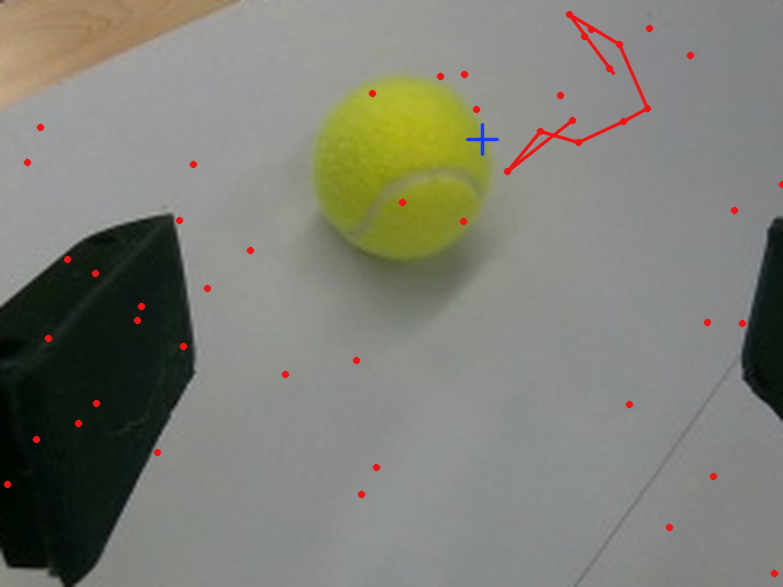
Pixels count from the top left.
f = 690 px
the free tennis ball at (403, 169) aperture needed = 0.062 m.
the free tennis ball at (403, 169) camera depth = 0.229 m.
